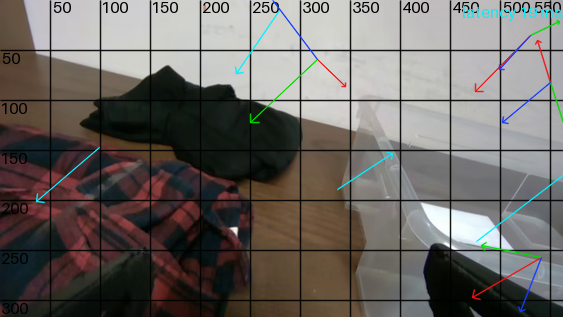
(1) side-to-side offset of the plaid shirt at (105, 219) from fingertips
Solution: Close to 13.2 cm to the left.
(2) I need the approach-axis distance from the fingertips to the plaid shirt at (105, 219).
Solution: 9.8 cm in the pointing direction.
